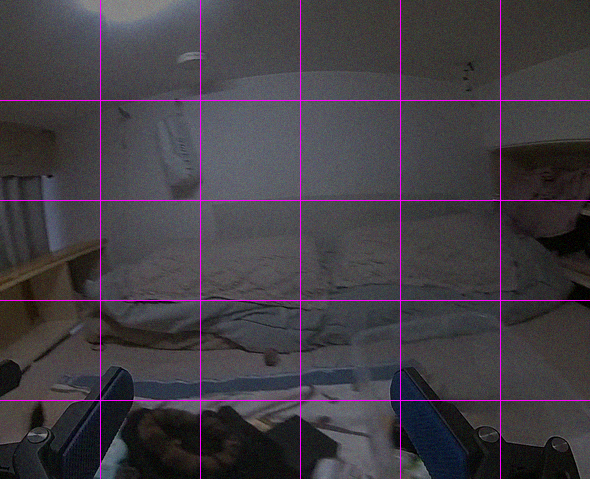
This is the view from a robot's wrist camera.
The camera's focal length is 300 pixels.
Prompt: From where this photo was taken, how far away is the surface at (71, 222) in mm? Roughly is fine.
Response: approx. 1234 mm

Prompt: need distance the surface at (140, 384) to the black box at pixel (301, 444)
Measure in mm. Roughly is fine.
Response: approx. 467 mm

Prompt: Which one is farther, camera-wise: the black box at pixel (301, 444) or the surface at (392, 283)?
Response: the surface at (392, 283)

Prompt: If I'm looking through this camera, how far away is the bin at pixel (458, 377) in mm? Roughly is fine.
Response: approx. 574 mm

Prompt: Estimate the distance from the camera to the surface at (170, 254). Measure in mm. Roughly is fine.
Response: approx. 1010 mm

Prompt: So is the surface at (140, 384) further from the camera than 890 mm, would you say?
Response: no

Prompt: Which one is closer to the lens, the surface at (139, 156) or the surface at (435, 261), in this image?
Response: the surface at (435, 261)

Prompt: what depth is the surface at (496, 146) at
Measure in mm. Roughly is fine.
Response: approx. 1242 mm

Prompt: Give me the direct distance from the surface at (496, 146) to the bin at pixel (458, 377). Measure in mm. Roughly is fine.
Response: approx. 1222 mm

